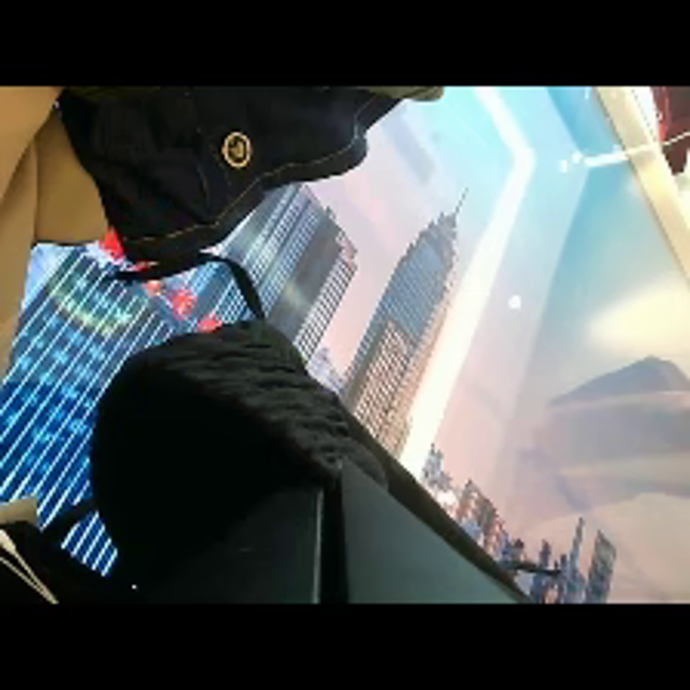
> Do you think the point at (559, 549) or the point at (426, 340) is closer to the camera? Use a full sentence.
Weighing the point at (559, 549) against the point at (426, 340) for camera distance, the nearer is the point at (426, 340).
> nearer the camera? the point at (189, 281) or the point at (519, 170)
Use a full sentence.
Looking at the point at (189, 281) and the point at (519, 170), the camera sits closer to the point at (189, 281).
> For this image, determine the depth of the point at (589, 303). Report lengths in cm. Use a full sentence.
The distance between the lens and the point at (589, 303) is 79.6cm.
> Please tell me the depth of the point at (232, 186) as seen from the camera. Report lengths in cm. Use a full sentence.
The camera sees the point at (232, 186) at a depth of 40.4cm.
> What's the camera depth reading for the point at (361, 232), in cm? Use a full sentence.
The distance between the lens and the point at (361, 232) is 54.7cm.
